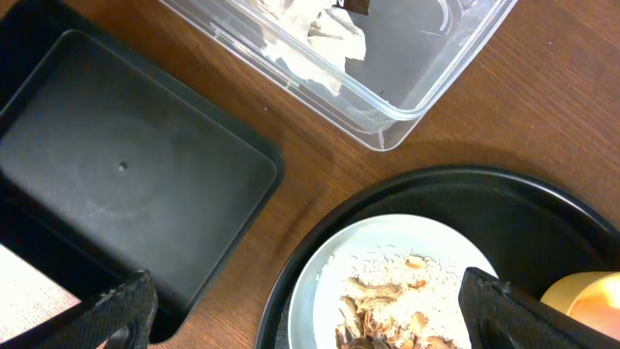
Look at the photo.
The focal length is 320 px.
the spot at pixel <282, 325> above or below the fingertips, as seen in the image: below
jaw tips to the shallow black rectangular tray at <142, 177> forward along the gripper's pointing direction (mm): 191
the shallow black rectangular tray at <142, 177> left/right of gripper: left
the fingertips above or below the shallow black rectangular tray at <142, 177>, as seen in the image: below
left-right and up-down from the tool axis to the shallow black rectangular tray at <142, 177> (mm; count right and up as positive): [-157, -59]
